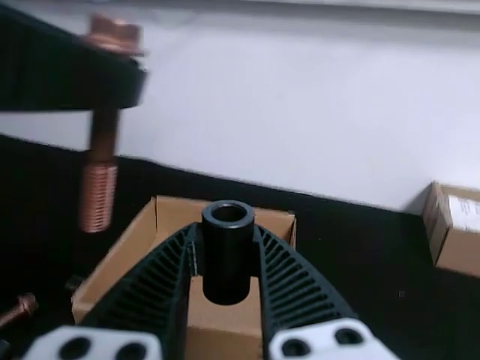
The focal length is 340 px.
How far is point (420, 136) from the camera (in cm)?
42.9
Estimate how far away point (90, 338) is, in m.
0.07
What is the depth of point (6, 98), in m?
0.07
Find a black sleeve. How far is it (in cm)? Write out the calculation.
Pixel: (226, 259)
Edges: (228, 200), (228, 304)
Apparent span = 304 - 200 = 104 px
Actual span ~ 4.1 cm
Distance from the camera = focal length * actual span / apparent span = 340 * 4.1 / 104 = 13.4 cm
